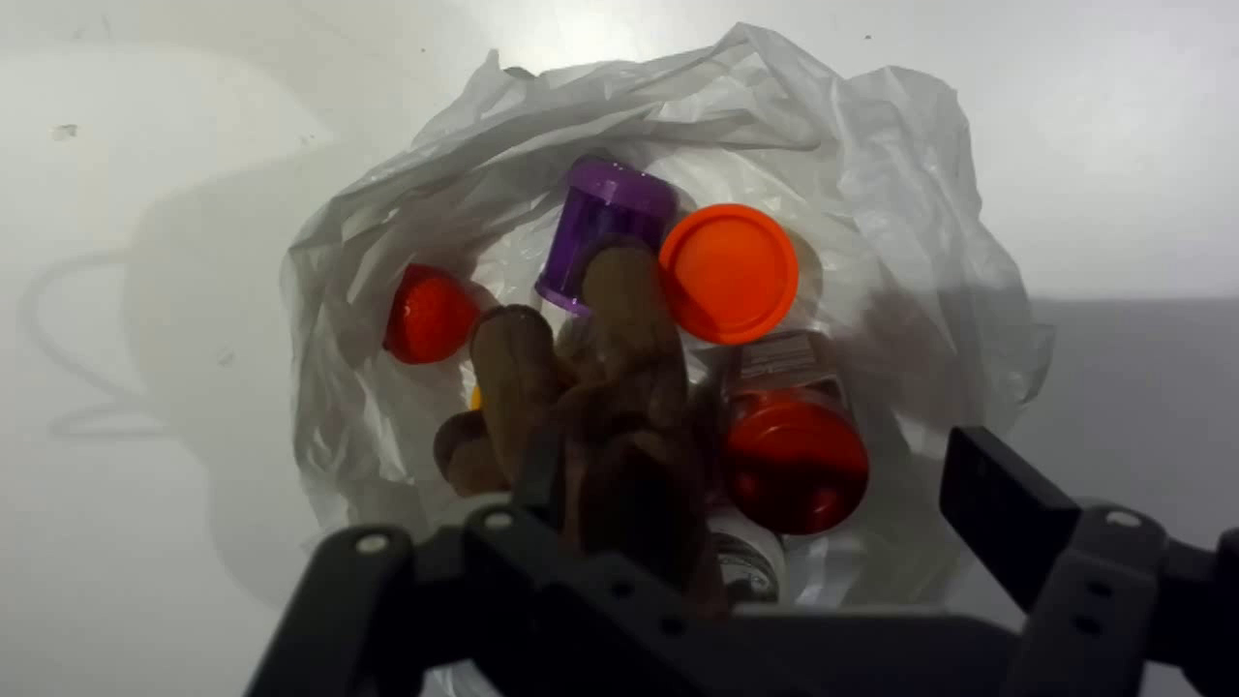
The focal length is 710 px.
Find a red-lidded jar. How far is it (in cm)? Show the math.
Pixel: (794, 448)
Edges: (722, 457), (851, 415)
Apparent size = sqrt((851 - 722)^2 + (457 - 415)^2) = 136 px
Actual size: about 4.0 cm
Distance from the camera = focal length * actual size / apparent size = 710 * 4.0 / 136 = 20.9 cm
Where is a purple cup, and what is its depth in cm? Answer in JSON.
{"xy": [617, 214], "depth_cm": 26.8}
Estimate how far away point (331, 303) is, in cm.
26.4
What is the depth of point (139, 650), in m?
0.437
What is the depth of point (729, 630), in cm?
8.4
